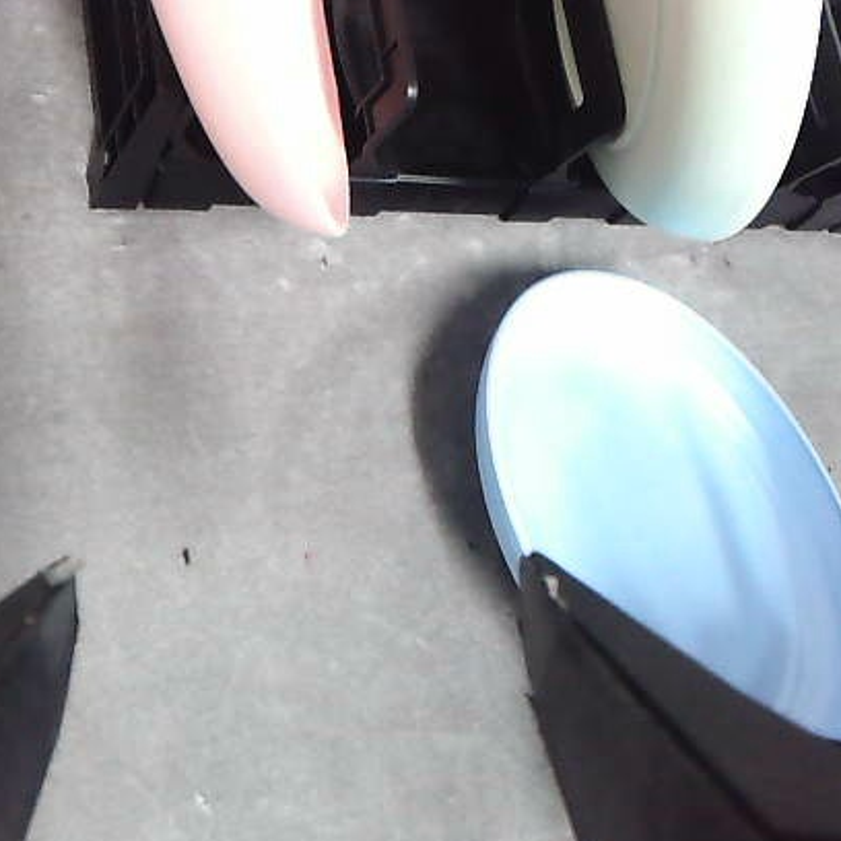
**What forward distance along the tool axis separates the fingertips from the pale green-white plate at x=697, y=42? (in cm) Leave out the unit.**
17.2

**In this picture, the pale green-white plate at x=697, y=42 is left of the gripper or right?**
right

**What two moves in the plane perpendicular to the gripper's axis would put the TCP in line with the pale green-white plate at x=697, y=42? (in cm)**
11.0 right and 6.3 up

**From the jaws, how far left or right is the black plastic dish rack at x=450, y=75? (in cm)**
6.1 right

